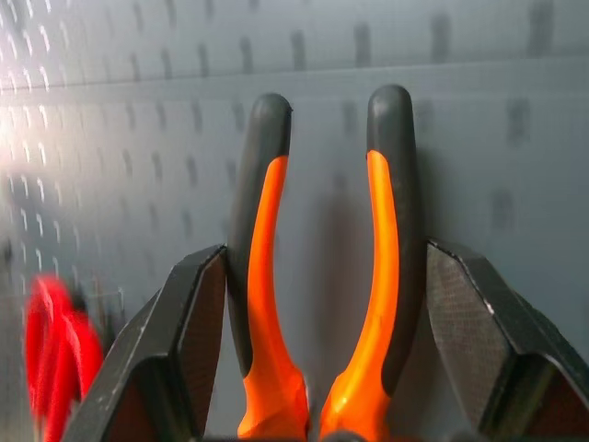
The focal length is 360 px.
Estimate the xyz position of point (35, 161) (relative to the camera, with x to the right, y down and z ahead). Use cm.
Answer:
(-16.8, -3.9, 23.6)

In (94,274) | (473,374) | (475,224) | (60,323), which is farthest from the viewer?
(94,274)

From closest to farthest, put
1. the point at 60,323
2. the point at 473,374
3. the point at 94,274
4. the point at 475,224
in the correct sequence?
the point at 473,374, the point at 475,224, the point at 60,323, the point at 94,274

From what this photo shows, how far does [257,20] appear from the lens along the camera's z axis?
129mm

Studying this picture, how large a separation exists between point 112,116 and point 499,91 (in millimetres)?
169

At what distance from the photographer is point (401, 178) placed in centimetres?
8.6

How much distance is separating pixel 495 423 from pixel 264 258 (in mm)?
57

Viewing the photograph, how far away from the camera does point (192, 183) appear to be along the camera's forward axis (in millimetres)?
151

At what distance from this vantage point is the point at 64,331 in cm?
16.7

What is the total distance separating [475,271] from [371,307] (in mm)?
25

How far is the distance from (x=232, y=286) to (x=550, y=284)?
76mm

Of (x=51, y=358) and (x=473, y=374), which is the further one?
(x=51, y=358)

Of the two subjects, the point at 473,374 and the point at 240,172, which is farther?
the point at 240,172

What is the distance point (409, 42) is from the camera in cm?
10.2

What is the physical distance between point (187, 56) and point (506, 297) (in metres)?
0.14

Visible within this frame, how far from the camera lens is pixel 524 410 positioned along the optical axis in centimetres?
6.2

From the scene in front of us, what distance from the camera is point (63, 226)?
0.22 m

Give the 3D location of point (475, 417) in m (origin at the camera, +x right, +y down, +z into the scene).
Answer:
(0.036, 0.038, 0.069)

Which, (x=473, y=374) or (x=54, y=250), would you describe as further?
(x=54, y=250)

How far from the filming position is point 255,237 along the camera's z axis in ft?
0.29

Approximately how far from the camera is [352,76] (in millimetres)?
111

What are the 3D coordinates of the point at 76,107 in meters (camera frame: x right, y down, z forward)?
(-0.119, -0.064, 0.199)

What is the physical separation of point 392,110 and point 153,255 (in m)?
0.13
